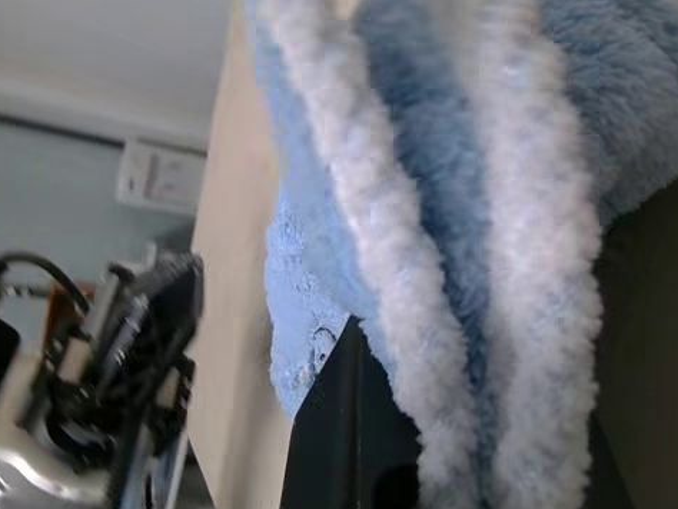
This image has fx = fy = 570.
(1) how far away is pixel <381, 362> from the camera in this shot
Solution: Approx. 6.5 cm
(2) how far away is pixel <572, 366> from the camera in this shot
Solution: Approx. 5.3 cm
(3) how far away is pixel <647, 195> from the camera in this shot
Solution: Approx. 7.2 cm
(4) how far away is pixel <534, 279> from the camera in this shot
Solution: Approx. 5.4 cm
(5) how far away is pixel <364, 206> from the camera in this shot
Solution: Approx. 5.8 cm
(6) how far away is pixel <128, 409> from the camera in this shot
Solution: Approx. 22.4 cm
